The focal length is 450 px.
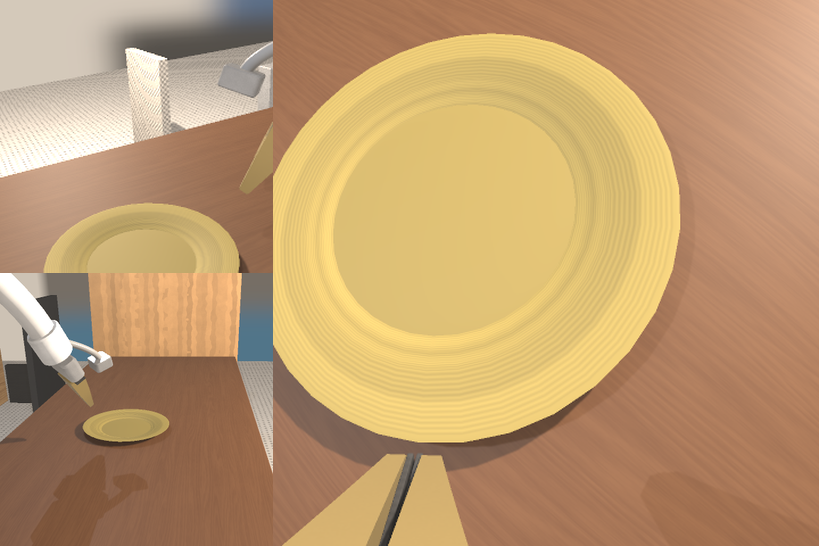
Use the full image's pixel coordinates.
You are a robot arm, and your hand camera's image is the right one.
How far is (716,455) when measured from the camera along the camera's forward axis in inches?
6.97

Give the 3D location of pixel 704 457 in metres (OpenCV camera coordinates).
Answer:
(0.071, 0.080, 0.177)

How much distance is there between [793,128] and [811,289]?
9.4 cm

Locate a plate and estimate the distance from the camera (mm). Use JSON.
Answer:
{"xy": [466, 238], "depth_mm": 215}

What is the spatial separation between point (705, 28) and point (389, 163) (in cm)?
21.5

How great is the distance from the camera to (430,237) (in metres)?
0.218

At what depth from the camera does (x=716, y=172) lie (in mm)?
217

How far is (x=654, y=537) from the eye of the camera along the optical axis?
0.553 ft

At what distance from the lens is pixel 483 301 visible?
0.672 ft

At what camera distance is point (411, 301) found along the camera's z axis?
208 millimetres

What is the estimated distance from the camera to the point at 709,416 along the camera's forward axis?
0.599 feet

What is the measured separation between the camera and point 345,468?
0.623ft

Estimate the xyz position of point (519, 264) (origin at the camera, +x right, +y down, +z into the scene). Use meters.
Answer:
(-0.012, -0.004, 0.209)
